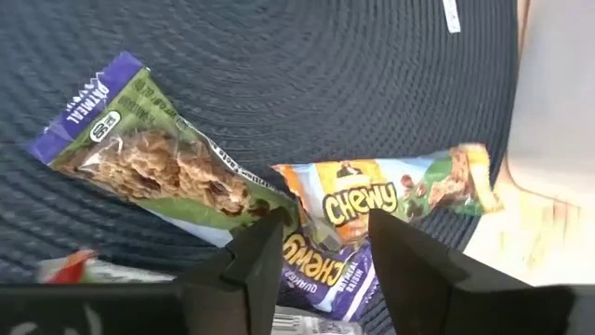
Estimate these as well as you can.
<question>The surface at (138, 223) is less than 20 centimeters from camera, true? (Y/N)</question>
<answer>Y.</answer>
<question>The surface at (571, 167) is less than 30 centimeters from camera, true? (Y/N)</question>
<answer>Y.</answer>
<question>The surface at (414, 90) is less than 31 centimeters from camera, true? (Y/N)</question>
<answer>Y.</answer>
<question>The surface at (157, 93) is less than 20 centimeters from camera, true? (Y/N)</question>
<answer>Y.</answer>
<question>The surface at (116, 68) is less than 4 centimeters from camera, true? (Y/N)</question>
<answer>N.</answer>
<question>The surface at (575, 49) is less than 40 centimeters from camera, true? (Y/N)</question>
<answer>Y.</answer>
<question>Camera-to-surface at (359, 203) range? No need to be exact.</question>
<answer>11 centimeters.</answer>
<question>I'd like to know the distance between the surface at (414, 90) and the surface at (157, 93). No need to be exact.</question>
<answer>13 centimeters.</answer>
